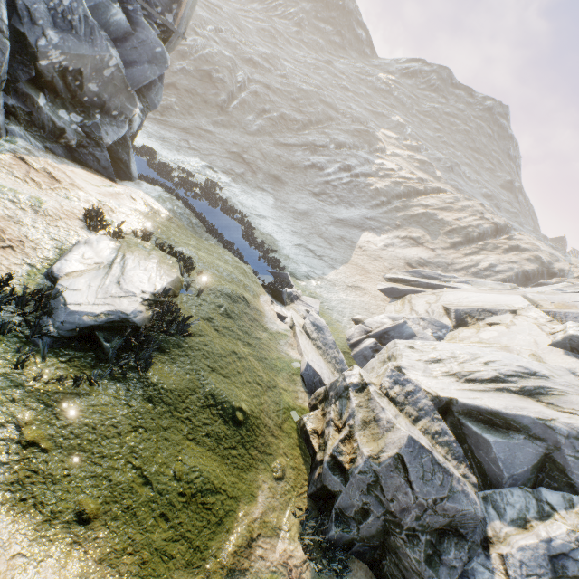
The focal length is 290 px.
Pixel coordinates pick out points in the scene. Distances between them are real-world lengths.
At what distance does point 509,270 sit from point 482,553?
2826 cm

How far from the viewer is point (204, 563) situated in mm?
3656

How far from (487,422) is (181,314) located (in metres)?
7.62

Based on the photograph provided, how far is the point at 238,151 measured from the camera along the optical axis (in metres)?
27.5

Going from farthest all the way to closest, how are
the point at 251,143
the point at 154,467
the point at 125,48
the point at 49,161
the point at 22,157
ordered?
the point at 251,143
the point at 125,48
the point at 49,161
the point at 22,157
the point at 154,467

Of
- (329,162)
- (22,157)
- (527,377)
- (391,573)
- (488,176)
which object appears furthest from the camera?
(488,176)

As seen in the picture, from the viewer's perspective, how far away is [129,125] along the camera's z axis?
38.8 feet

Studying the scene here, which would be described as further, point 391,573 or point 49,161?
point 49,161

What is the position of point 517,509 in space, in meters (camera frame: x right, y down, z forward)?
(4.49, 4.35, 5.72)

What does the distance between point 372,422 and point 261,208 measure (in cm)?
1970

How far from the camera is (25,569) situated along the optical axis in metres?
2.60

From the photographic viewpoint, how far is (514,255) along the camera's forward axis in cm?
2966

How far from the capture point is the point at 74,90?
8.84 metres

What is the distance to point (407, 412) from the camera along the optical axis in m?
6.37

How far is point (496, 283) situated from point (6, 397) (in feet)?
89.9

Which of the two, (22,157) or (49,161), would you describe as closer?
(22,157)

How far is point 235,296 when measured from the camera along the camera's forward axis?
913 centimetres

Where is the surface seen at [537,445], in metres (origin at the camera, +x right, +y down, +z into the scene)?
(5.53, 3.47, 6.45)

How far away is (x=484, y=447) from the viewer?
656cm

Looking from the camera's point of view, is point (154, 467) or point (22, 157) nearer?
point (154, 467)

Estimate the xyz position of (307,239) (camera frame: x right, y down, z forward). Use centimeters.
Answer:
(135, -385, 2222)

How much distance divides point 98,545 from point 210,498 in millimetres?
1477

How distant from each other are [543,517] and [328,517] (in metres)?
4.14
